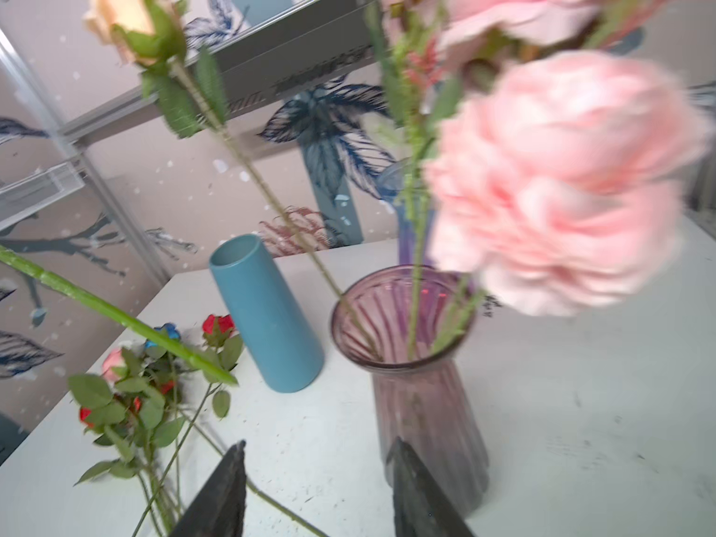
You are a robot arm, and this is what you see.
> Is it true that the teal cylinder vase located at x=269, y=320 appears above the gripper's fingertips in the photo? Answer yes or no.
Yes.
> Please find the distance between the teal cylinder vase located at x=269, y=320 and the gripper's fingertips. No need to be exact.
Around 31 cm, I'd say.
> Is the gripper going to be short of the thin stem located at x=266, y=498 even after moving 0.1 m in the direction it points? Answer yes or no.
Yes
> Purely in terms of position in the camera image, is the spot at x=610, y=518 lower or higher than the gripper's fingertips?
In the camera image, the spot at x=610, y=518 appears lower than the gripper's fingertips.
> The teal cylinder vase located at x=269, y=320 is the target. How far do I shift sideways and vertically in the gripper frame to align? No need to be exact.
It's 6 cm left and 14 cm down in the gripper's frame.
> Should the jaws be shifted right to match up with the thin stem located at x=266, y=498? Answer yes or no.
No
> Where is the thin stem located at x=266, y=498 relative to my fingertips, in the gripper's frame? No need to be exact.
Using the gripper's own axes, the move from the fingertips to the thin stem located at x=266, y=498 is 6 cm left, 29 cm down and 16 cm forward.
